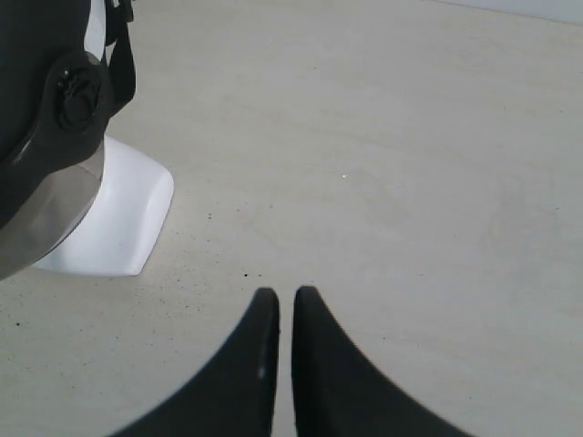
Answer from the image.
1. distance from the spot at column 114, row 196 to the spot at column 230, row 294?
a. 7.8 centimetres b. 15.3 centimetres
b
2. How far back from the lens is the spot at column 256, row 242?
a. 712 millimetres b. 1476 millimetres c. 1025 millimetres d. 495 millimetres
d
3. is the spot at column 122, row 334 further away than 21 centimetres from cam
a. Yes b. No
a
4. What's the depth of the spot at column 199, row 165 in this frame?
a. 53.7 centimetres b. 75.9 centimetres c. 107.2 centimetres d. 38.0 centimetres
a
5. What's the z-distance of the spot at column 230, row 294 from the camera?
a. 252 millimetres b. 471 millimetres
b
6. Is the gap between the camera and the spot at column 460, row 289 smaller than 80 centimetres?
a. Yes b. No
a
